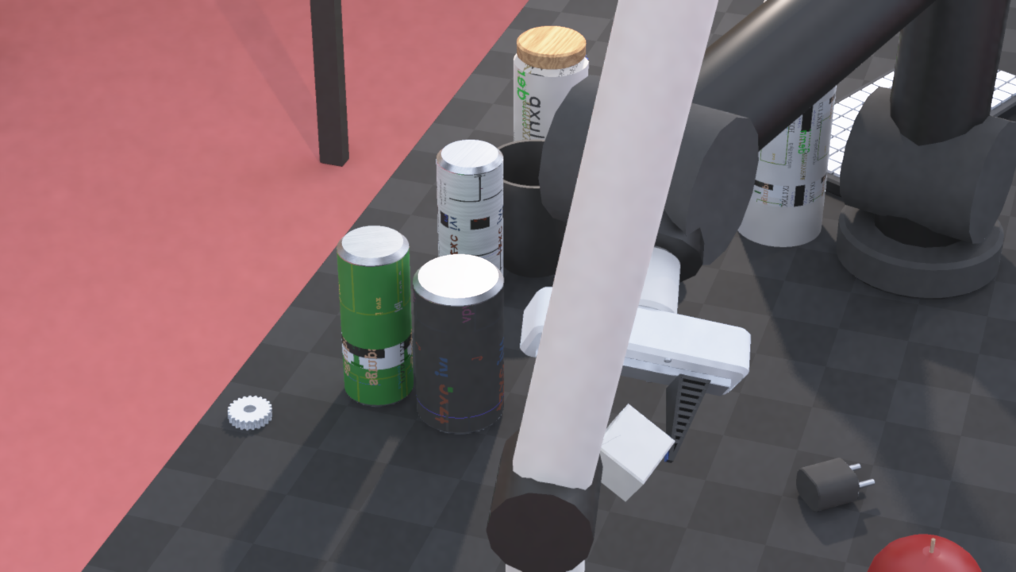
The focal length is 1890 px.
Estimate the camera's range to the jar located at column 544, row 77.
about 170cm
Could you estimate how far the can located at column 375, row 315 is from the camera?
about 139cm
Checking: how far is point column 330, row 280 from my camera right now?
about 159cm
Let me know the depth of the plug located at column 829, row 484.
about 133cm
